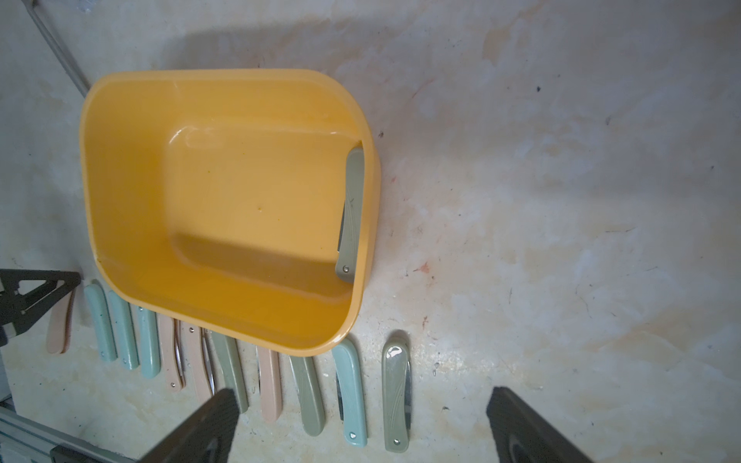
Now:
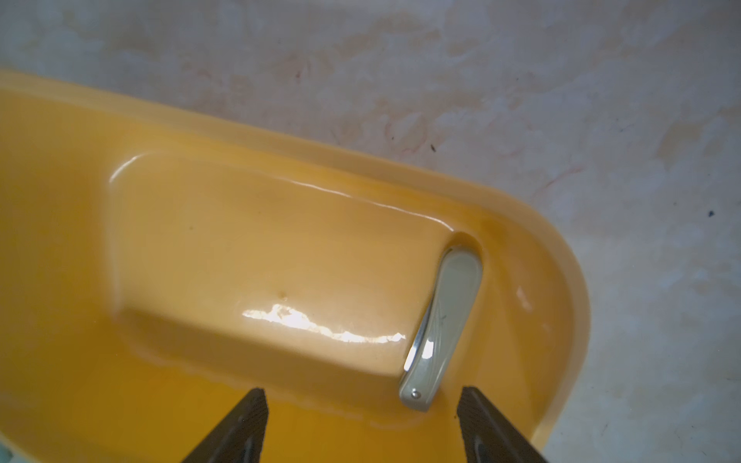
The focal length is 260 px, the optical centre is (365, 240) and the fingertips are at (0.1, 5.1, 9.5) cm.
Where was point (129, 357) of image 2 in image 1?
[179, 263]
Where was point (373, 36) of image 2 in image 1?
[294, 32]
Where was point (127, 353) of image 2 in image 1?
[178, 261]
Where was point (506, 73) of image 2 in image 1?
[371, 31]
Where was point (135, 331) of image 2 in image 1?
[182, 248]
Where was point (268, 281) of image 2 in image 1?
[253, 202]
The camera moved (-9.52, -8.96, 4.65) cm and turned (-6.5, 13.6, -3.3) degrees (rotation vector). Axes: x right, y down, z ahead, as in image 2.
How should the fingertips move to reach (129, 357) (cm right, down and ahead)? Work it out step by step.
In image 1: (179, 263)
Lens distortion: small
Corrected for the turn = (179, 263) rotated by (6.5, -13.6, 3.3) degrees = (64, 220)
Shift in y = 220 − 357 = -137 px
Pixels from centre = 220 − 240 = -20 px
Depth = (focal length × move down − pixels from centre × move ahead) / shift = (260 × (-8.96) − (-20) × 4.65) / (-137) = (-2329.6 − (-93)) / (-137) = -2236.6 / (-137) = 16.3 cm
Right of the camera ≈ -14.9 cm
Down from the camera ≈ 6.9 cm
Offset = (right, down, depth) − fingertips = (-14.9, 6.9, 16.3) − (0.1, 5.1, 9.5) = (-15.0, 1.8, 6.8) cm
Between the fingers? no
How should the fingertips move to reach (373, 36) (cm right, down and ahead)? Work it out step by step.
In image 1: (294, 32)
Lens distortion: small
Corrected for the turn = (294, 32) rotated by (6.5, -13.6, 3.3) degrees = (225, -54)
Shift in x = 225 − 373 = -148 px
Pixels from centre = 225 − 365 = -140 px
Depth = (focal length × move right − pixels from centre × move ahead) / shift = (260 × (-9.52) − (-140) × 4.65) / (-148) = (-2475.2 − (-651)) / (-148) = -1824.2 / (-148) = 12.3 cm
Right of the camera ≈ 0.4 cm
Down from the camera ≈ -9.0 cm
Offset = (right, down, depth) − fingertips = (0.4, -9.0, 12.3) − (0.1, 5.1, 9.5) = (0.3, -14.1, 2.8) cm
Between the fingers? no
